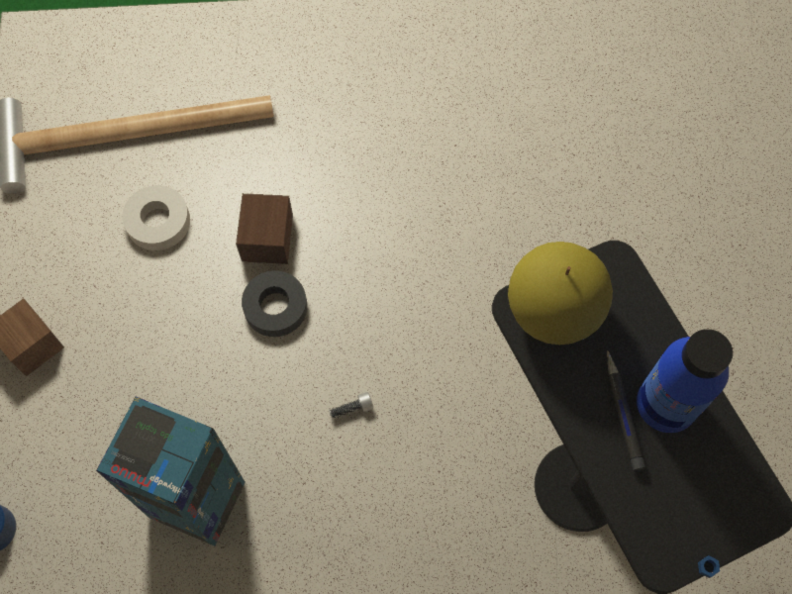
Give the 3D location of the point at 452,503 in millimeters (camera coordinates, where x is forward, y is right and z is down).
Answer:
(1052, 56, 205)

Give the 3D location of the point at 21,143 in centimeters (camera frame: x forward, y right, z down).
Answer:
(118.3, -41.8, -17.2)

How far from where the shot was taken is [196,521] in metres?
0.932

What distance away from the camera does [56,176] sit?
1194mm

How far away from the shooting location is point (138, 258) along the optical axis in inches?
45.46

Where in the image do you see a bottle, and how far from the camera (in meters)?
(685, 380), 0.704 meters

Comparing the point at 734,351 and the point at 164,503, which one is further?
the point at 734,351

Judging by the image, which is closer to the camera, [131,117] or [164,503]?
[164,503]

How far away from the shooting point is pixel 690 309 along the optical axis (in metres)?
1.131

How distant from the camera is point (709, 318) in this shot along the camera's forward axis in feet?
3.698

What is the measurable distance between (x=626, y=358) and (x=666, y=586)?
0.170 metres

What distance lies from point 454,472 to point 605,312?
346 millimetres

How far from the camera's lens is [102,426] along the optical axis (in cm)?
108.2

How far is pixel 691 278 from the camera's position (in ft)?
3.756

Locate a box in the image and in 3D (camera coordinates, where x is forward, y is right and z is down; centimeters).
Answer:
(173, 470), at (86.2, -18.0, 14.1)

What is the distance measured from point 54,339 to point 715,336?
684 mm

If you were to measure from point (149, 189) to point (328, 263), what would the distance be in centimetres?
21.3

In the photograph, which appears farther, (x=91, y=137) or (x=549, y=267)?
(x=91, y=137)

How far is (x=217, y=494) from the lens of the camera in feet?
3.178
